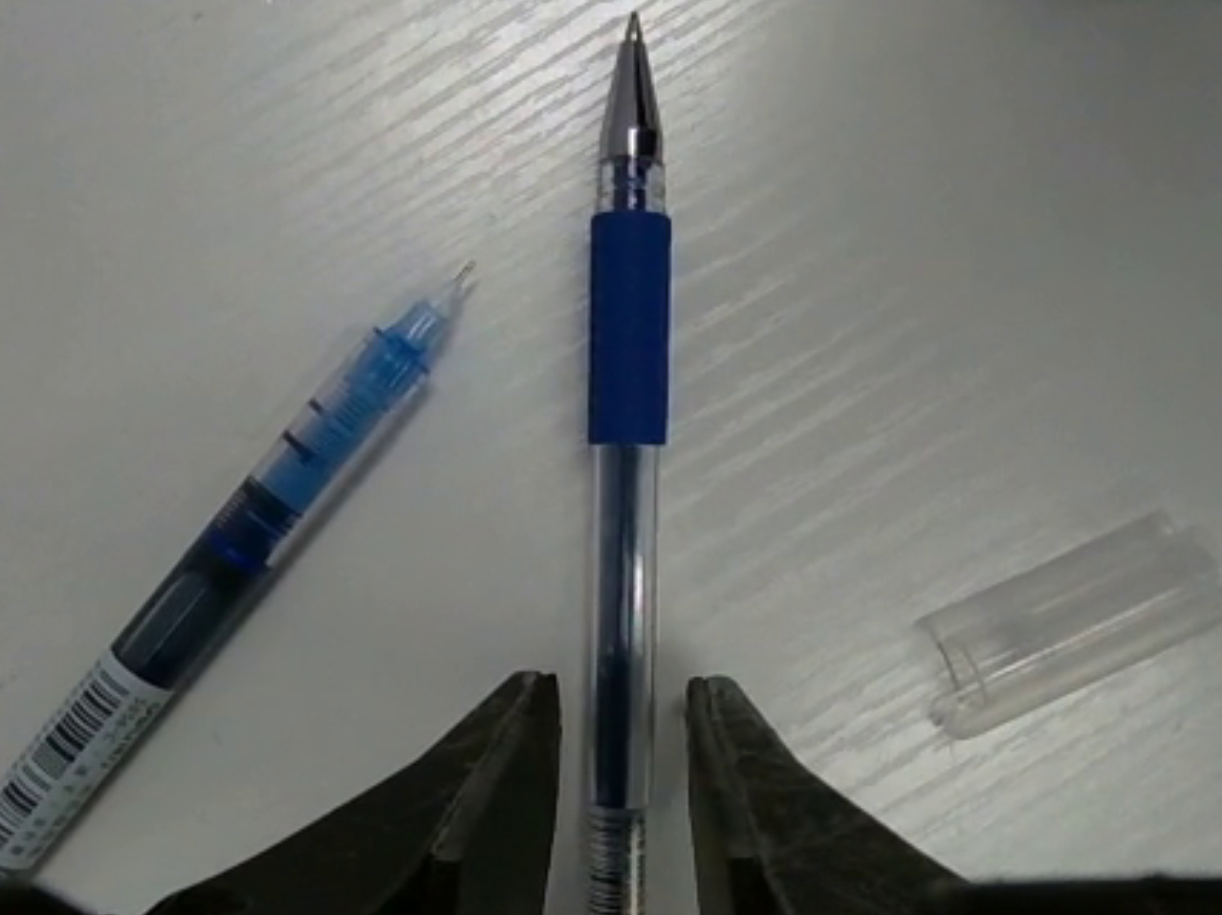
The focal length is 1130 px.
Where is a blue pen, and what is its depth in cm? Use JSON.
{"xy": [210, 586], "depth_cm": 13.9}
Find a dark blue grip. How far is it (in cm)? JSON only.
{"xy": [632, 242], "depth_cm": 14.1}
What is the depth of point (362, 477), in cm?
14.6
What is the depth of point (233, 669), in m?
0.146
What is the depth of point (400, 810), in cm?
9.5
